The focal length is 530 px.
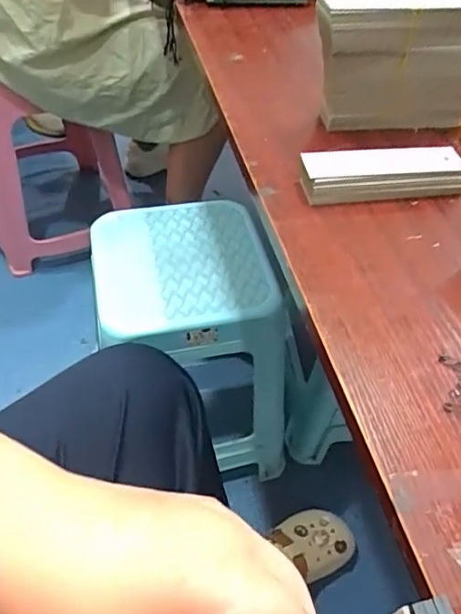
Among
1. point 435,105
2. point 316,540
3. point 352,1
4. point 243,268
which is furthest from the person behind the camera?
point 316,540

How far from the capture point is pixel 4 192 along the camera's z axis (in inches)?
48.72

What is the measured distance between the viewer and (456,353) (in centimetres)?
31.5

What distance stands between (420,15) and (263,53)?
0.21m

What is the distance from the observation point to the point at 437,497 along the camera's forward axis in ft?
0.84

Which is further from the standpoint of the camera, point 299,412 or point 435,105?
point 299,412

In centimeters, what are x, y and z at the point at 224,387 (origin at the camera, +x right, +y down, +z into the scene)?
(-1.3, 17.6, 116.0)

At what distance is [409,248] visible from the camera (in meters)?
0.37

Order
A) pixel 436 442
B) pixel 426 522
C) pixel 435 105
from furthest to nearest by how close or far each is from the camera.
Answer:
1. pixel 435 105
2. pixel 436 442
3. pixel 426 522

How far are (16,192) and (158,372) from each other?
944 millimetres

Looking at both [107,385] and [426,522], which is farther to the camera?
[107,385]

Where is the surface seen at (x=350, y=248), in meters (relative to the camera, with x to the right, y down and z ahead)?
(0.084, -0.041, 0.372)

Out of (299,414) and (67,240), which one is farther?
(67,240)

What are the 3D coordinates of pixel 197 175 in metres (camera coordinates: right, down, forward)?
(-0.100, -0.398, 1.602)

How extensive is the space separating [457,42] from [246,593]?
436 mm

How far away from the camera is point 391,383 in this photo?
29.8 cm

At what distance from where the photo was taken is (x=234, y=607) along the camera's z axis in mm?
164

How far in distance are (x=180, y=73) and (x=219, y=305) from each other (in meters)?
0.54

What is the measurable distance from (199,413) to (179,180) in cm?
128.6

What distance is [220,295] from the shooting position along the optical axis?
2.316 feet

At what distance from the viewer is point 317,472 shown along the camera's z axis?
1006 millimetres

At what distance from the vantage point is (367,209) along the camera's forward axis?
39.9 centimetres

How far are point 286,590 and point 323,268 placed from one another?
8.62 inches
